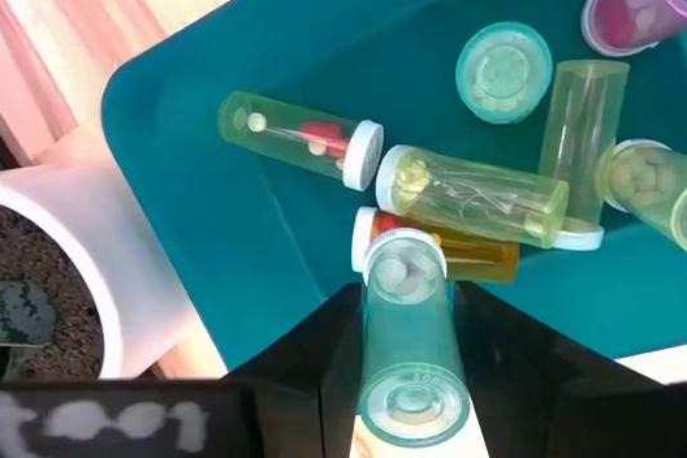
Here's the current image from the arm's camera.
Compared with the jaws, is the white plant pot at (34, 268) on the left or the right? left
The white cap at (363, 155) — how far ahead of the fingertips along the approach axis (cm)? I'd say 5.5 centimeters.
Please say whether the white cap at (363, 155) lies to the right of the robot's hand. nope
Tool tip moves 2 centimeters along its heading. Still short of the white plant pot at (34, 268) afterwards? yep
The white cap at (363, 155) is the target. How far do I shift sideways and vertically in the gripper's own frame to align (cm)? The gripper should go 1.5 centimeters left and 2.8 centimeters up.
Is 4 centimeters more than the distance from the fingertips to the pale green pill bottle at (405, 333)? yep
